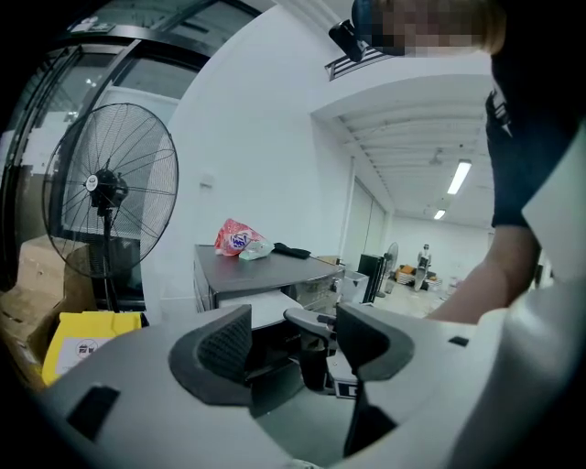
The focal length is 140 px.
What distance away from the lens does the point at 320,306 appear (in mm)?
508

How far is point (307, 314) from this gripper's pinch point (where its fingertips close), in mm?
144

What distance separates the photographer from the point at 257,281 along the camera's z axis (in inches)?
14.44

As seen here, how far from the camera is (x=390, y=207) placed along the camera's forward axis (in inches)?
178.72

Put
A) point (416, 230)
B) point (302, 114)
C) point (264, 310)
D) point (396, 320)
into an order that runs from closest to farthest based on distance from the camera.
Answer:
1. point (396, 320)
2. point (264, 310)
3. point (302, 114)
4. point (416, 230)

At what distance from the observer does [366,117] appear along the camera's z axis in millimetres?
1427

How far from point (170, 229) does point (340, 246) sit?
217.8cm

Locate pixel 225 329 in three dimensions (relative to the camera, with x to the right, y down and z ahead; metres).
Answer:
(-0.042, 0.058, 0.069)

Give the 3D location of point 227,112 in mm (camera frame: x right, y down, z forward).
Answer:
(-513, -928, 782)

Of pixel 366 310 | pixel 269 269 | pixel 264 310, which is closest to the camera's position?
pixel 366 310

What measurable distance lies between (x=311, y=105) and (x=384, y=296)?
13.573ft

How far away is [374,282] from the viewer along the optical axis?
8.154 feet

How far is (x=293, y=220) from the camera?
1.43 m

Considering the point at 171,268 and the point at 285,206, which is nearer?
the point at 171,268

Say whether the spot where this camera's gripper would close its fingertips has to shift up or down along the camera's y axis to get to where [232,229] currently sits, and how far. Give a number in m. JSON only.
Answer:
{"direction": "up", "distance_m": 0.075}

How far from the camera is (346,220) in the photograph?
7.174ft

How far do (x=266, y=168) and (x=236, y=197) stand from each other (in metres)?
0.38

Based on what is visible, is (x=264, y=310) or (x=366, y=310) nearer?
(x=366, y=310)

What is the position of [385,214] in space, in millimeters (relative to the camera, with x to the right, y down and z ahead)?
(3426, -736, 4697)

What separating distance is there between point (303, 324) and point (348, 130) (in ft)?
8.23

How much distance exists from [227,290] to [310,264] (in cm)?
44.4

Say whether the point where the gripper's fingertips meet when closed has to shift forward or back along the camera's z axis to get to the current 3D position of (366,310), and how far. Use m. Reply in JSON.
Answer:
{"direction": "back", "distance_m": 0.023}

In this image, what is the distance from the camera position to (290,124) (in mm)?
1186

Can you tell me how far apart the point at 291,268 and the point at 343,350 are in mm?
454

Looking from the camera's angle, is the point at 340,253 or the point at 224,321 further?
the point at 340,253

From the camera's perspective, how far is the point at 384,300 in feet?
9.14

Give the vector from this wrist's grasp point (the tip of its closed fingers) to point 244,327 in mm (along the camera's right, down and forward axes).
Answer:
(-47, 18, -20)
